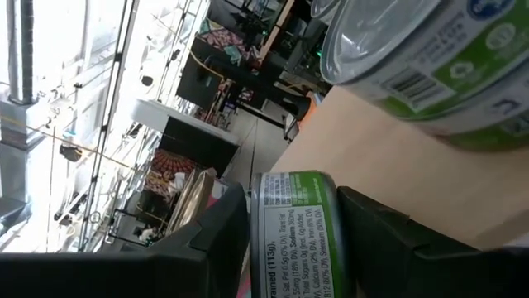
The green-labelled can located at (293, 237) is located 27 mm from the end effector's fingertips.
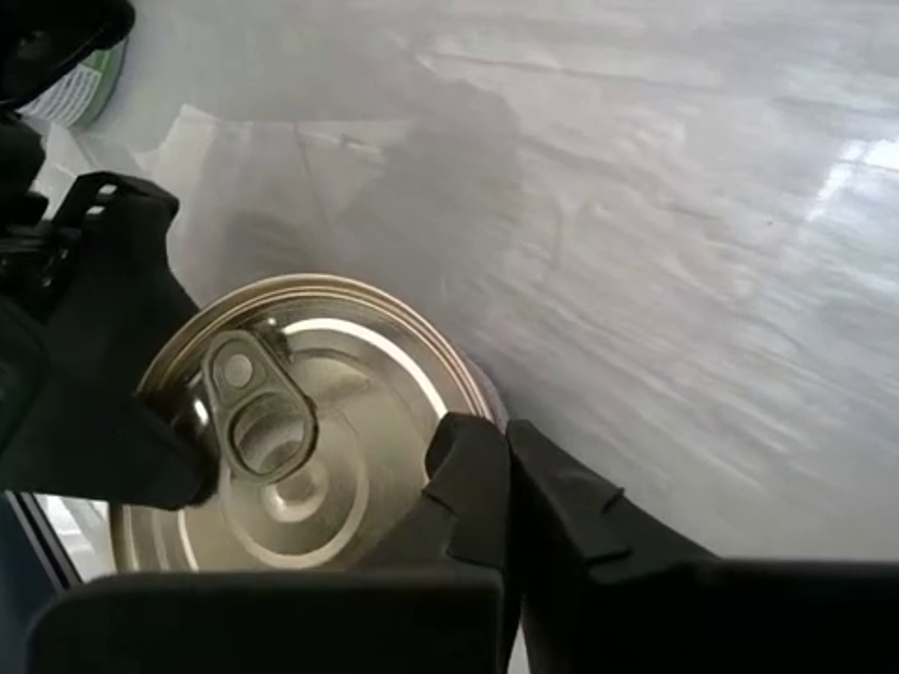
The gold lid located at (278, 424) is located 52 mm from the end effector's fingertips.
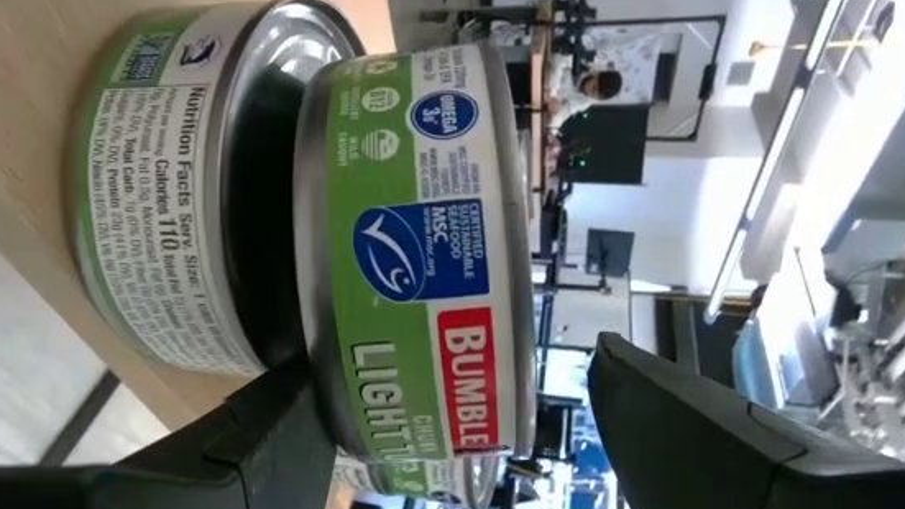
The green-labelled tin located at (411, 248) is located 36 mm from the end effector's fingertips.
